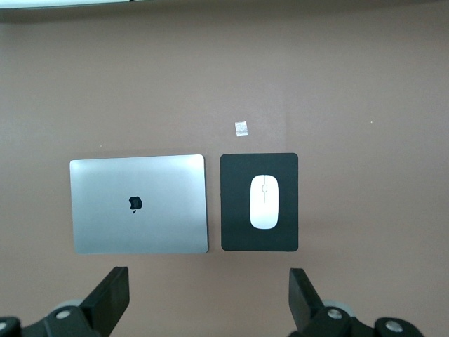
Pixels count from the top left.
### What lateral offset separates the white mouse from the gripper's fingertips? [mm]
Right: 88 mm.

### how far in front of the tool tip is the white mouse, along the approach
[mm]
About 408 mm.

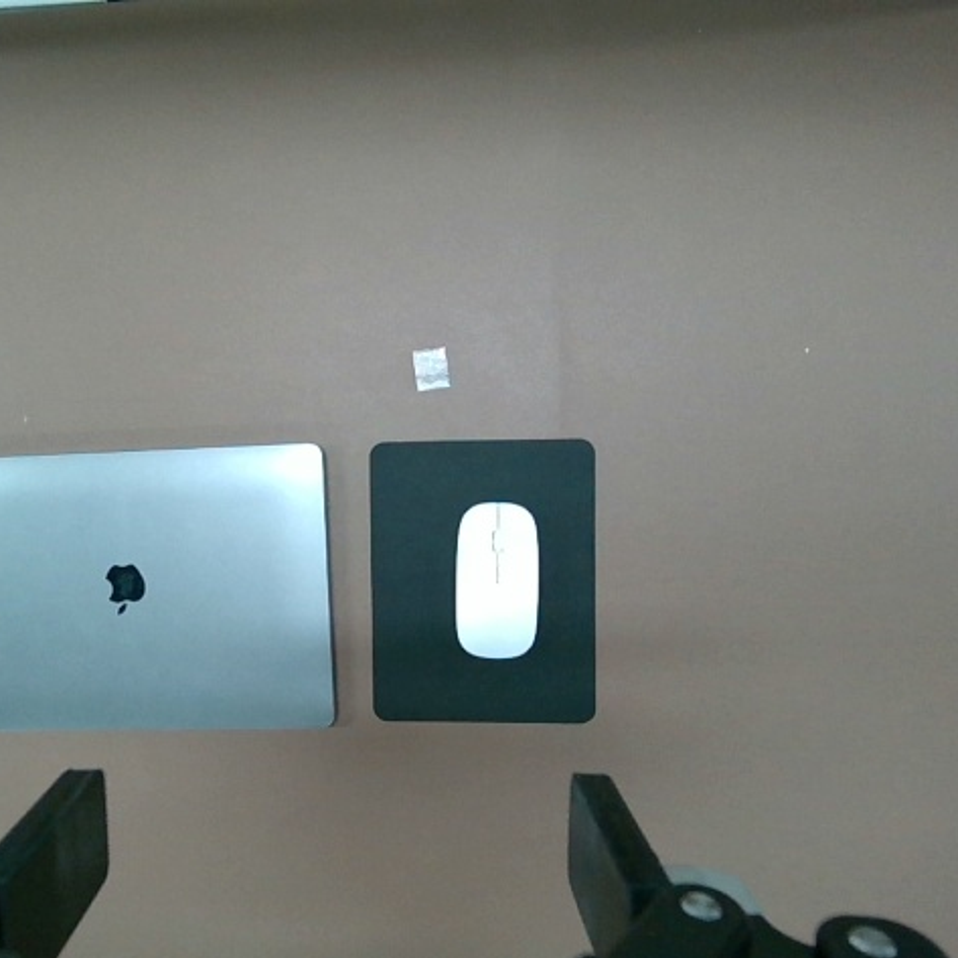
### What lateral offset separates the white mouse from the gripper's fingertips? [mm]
Right: 88 mm.

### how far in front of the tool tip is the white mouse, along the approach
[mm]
About 409 mm.

